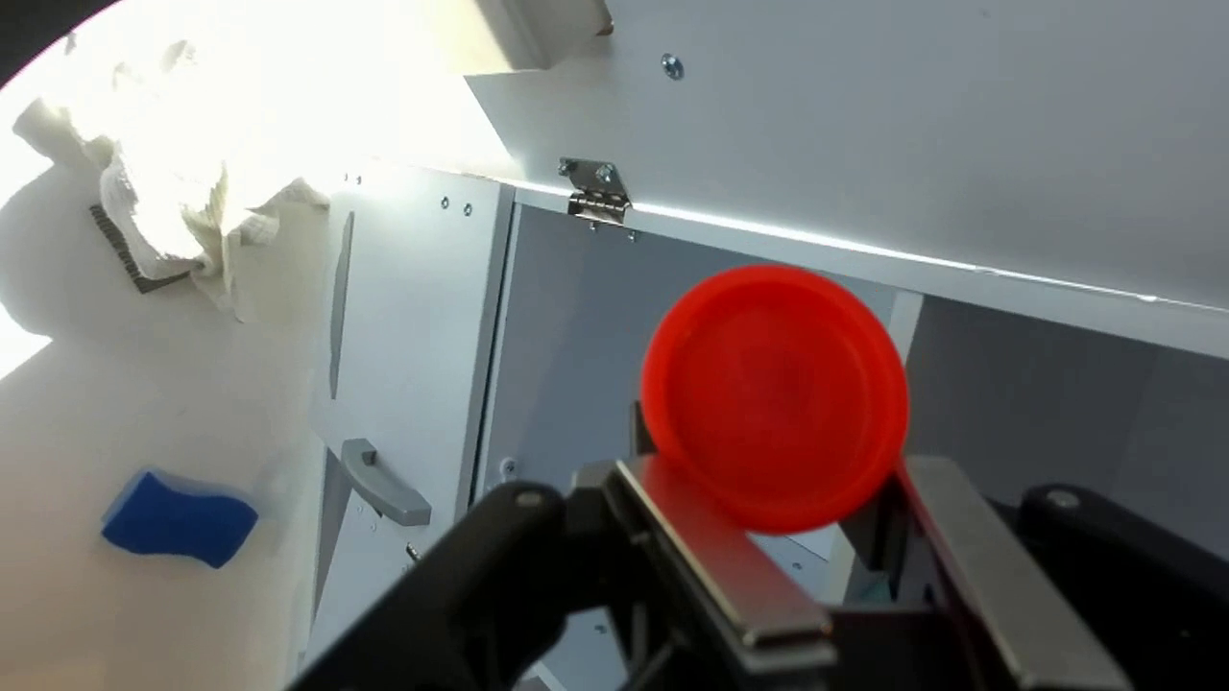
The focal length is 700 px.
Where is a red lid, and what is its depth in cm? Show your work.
Pixel: (776, 399)
Endpoints: (672, 307), (881, 485)
Span in the image = sqrt((881 - 672)**2 + (485 - 307)**2) = 275 px
Real span ~ 4.7 cm
Depth = focal length * real span / span in the image = 700 * 4.7 / 275 = 12.0 cm
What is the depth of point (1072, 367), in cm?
31.0
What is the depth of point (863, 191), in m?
0.220
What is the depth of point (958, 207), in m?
0.199
